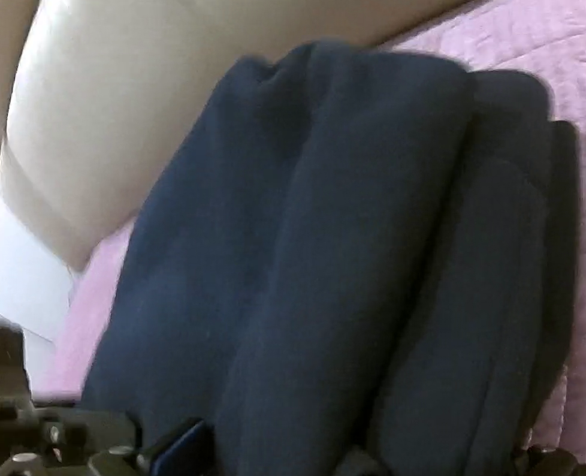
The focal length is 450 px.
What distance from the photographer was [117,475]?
0.075 metres

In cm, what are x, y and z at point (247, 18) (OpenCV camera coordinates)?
(-4.4, -19.8, 36.6)

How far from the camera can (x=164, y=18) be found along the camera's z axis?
41.1cm

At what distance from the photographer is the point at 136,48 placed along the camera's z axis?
1.509ft

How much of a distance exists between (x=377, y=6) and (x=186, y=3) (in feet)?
0.621

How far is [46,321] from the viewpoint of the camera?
1447 millimetres

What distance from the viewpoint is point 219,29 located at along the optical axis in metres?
0.392

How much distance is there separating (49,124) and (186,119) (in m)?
0.277

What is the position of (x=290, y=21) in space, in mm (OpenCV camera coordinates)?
(-6, -185, 350)

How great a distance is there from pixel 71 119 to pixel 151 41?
23.6 cm

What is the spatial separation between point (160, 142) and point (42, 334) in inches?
47.88

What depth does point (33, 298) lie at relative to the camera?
1.436 metres

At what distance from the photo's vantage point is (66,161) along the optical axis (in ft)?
2.273

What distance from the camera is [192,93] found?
0.487m

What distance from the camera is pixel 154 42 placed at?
0.443 metres

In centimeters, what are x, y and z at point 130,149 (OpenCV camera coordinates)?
(-23.6, -13.5, 61.7)
